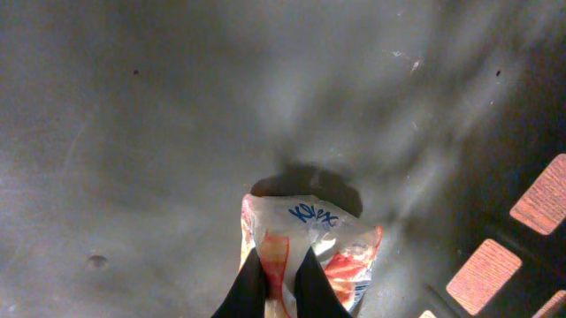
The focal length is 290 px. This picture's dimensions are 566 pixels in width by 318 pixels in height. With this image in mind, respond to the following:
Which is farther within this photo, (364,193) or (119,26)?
(364,193)

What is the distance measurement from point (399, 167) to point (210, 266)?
75 millimetres

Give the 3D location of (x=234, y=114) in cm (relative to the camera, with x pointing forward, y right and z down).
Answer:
(8.2, -1.4, -1.3)

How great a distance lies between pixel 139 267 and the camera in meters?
0.094

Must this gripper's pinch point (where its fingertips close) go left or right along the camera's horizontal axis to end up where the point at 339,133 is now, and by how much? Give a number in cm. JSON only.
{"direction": "right", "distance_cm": 1.9}

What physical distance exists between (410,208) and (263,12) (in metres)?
0.086

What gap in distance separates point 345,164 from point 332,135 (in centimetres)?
1.2

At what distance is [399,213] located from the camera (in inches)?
4.32

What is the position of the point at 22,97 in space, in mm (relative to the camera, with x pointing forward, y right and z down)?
(69, -63, -15)

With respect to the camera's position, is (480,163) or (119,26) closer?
(119,26)

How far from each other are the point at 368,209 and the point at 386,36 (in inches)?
2.31

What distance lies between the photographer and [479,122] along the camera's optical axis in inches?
3.93

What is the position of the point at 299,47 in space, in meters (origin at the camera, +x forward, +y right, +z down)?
(0.078, 0.004, -0.031)

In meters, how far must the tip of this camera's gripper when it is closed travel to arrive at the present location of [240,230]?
0.017

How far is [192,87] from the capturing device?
7.6cm

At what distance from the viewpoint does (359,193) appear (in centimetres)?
10.2

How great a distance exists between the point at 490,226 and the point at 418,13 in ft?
0.251

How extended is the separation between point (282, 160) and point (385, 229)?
0.052 metres

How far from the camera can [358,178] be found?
0.326 ft

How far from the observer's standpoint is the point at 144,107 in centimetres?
7.6

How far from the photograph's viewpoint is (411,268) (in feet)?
0.378

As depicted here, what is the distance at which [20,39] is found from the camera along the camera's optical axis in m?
0.064

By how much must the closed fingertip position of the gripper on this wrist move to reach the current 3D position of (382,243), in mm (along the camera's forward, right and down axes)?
(18, 40, -1)

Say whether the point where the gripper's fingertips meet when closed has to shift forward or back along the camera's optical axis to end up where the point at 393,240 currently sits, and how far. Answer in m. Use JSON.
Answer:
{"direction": "forward", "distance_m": 0.019}

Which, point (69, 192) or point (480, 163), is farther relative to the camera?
point (480, 163)
